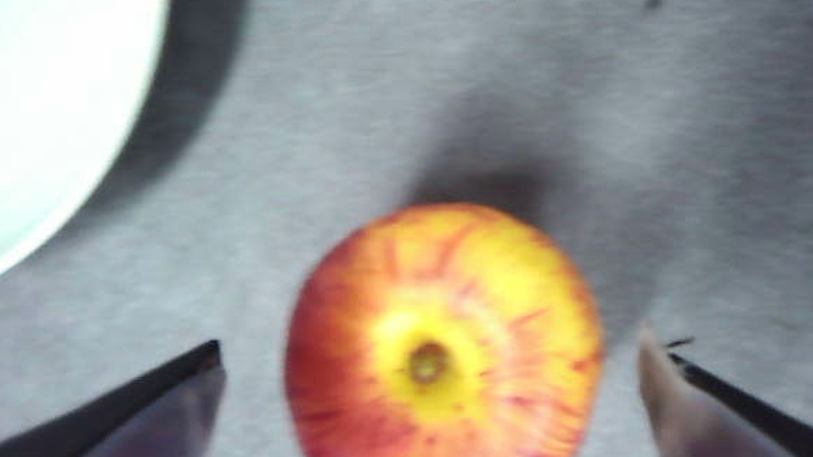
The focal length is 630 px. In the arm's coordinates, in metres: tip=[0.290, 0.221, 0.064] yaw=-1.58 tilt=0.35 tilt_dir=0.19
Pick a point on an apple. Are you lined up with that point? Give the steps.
Apple: at (443, 356)
Where the gripper would land: (436, 358)
Error right in the image ≈ 0.002 m
Error up in the image ≈ 0.002 m
Image right, in the arm's axes = (cos(yaw), sin(yaw)) = (cos(-1.58), sin(-1.58)) = (-0.009, -1.000)
Image up, in the arm's axes = (-sin(yaw), cos(yaw)) = (1.000, -0.009)
Move = error right · image right + error up · image up = 0.002 · (-0.009, -1.000) + 0.002 · (1.000, -0.009) = (0.002, -0.002) m
New position = tip + move = (0.290, 0.221) + (0.002, -0.002) = (0.292, 0.219) m
Distance to move = √(0.002² + (-0.002)²) = 0.003 m
Lined up (within 0.02 m)? 0.003 < 0.02, so yes
